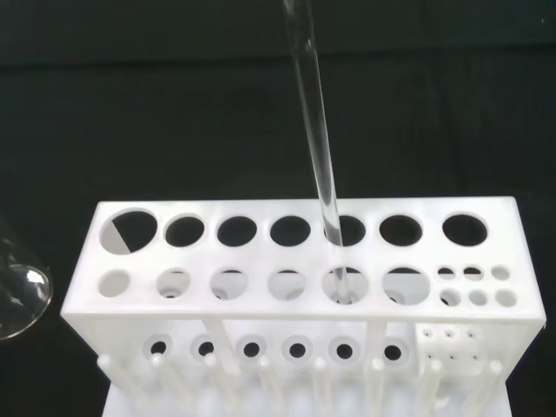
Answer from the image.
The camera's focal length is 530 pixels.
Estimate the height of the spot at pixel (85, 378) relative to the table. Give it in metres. 0.000
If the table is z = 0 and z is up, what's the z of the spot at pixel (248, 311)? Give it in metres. 0.089
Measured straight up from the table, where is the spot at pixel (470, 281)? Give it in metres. 0.089
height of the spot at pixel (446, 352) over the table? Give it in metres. 0.017
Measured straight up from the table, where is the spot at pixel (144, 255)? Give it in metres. 0.087
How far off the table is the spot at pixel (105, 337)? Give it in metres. 0.054
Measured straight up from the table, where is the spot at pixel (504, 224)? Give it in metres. 0.089
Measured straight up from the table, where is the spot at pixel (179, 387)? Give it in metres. 0.030
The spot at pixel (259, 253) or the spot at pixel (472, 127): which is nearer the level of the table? spot at pixel (472, 127)
